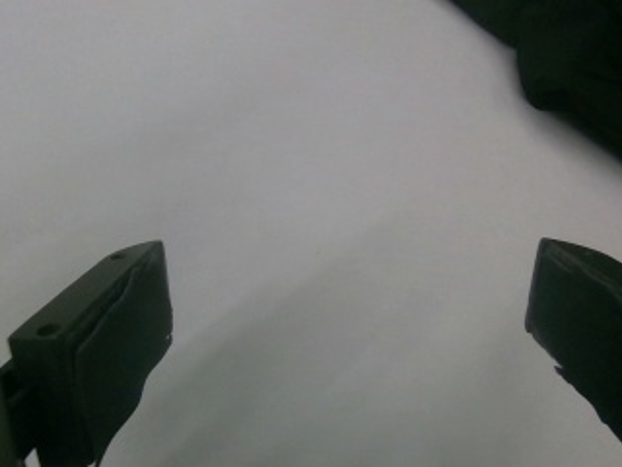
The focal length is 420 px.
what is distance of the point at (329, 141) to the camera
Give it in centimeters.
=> 17.6
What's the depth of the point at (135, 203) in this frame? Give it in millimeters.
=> 150
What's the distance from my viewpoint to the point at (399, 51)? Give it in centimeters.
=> 20.9
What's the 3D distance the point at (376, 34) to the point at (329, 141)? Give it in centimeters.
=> 7.7
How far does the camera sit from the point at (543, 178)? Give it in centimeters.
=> 18.4
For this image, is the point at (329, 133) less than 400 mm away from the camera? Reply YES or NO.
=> YES
